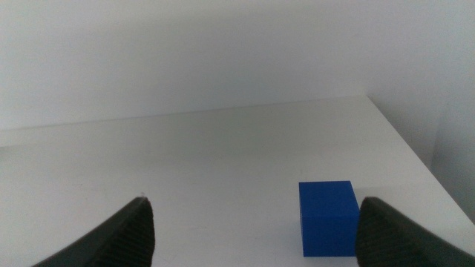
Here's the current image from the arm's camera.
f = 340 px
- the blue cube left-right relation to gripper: Right.
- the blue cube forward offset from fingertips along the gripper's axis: 14cm.
